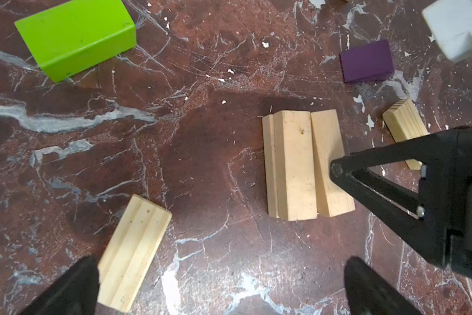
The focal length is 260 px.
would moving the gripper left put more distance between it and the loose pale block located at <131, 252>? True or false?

False

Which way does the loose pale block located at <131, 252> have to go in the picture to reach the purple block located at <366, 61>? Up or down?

Up

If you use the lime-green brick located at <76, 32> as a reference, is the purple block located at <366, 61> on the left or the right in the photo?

Right

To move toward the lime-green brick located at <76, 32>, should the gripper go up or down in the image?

Up

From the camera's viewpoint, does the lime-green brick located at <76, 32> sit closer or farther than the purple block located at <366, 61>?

Closer

